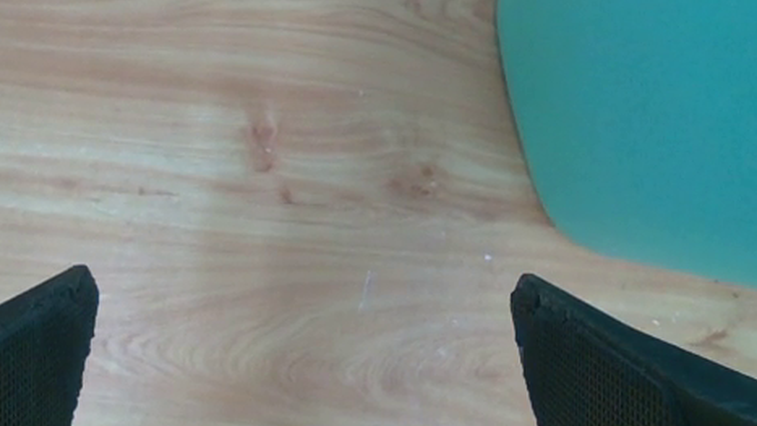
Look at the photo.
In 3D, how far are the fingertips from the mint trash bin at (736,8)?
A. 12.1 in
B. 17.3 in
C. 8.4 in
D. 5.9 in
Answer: D.
